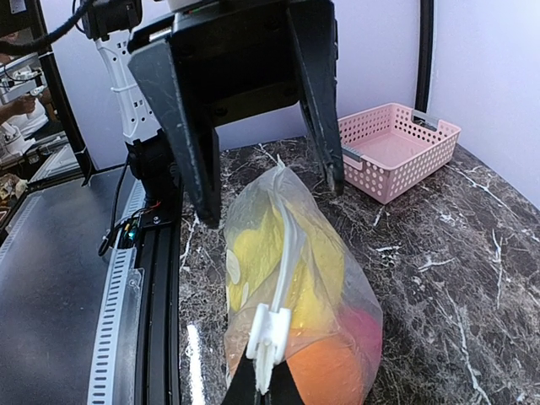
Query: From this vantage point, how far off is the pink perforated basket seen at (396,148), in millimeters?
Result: 636 mm.
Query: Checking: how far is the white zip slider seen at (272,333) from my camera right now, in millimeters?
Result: 84 mm.
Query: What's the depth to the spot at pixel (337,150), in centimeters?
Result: 9.7 cm.
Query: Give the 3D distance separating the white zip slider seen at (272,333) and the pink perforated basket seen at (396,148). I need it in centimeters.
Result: 66.1 cm.
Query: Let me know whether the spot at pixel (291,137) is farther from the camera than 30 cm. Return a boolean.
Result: True
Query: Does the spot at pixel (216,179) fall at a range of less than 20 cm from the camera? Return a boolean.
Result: True
